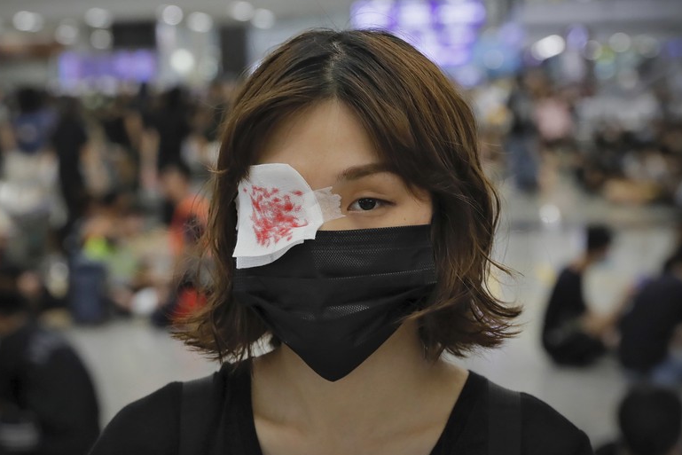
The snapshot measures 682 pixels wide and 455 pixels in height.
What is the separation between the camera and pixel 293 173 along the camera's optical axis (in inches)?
48.5

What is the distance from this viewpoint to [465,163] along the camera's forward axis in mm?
1282

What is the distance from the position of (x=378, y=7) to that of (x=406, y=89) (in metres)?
6.07

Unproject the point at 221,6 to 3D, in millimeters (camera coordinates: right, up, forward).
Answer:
(-1889, 3485, 13215)

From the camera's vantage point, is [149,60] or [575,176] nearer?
[575,176]

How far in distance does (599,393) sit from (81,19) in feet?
55.0

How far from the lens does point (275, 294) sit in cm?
127

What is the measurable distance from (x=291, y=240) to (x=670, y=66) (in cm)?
1912

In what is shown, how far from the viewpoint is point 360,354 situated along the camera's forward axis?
1.24 meters

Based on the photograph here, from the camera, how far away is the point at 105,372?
5.71 meters

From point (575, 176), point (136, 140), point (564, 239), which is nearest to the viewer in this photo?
point (564, 239)

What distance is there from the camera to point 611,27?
732 inches

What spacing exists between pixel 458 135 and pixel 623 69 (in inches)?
829

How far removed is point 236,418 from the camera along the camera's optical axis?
131 centimetres

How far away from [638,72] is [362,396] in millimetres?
20339

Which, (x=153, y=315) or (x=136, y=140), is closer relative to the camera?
(x=153, y=315)

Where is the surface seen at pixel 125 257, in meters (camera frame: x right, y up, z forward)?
(-1.93, -0.27, 7.55)

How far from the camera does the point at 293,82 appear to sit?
4.02 feet

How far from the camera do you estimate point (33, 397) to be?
12.8ft

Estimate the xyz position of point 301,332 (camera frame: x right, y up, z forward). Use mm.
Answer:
(-58, -155, 1243)

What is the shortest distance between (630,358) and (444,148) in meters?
4.64

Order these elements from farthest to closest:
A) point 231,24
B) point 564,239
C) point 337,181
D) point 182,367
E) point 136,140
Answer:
1. point 231,24
2. point 136,140
3. point 564,239
4. point 182,367
5. point 337,181

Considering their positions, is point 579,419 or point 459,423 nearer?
point 459,423
